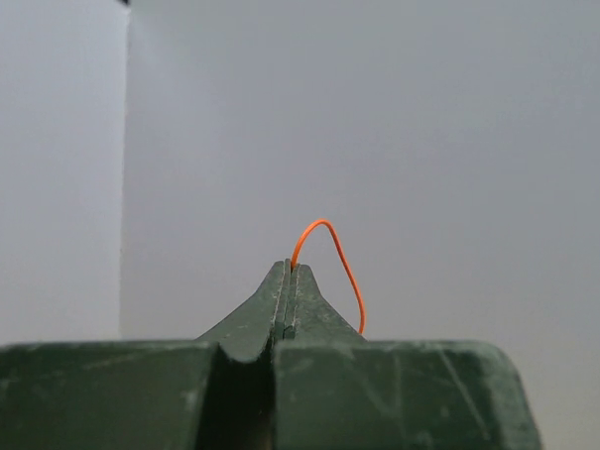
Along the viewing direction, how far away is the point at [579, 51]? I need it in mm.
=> 511
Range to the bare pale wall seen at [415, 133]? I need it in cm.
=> 55.9
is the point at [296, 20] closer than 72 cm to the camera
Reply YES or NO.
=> YES
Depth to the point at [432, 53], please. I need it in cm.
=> 53.5
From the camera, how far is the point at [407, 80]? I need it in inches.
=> 21.6
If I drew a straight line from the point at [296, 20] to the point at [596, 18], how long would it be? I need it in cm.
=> 39.9
